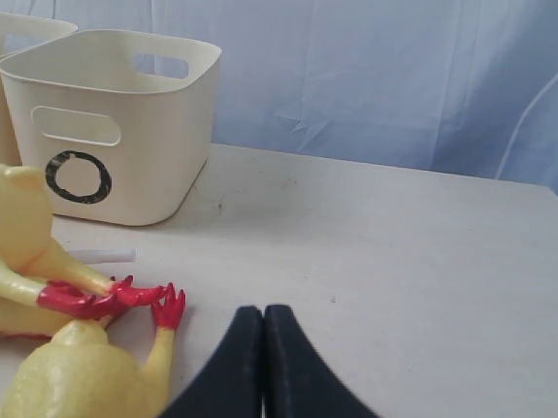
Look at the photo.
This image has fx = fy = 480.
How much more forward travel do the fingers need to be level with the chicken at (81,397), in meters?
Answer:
0.085 meters.
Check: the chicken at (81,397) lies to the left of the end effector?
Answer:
Yes.
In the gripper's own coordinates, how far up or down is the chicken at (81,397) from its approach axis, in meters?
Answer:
Down 0.091 meters.
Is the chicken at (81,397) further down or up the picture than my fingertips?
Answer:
Down.
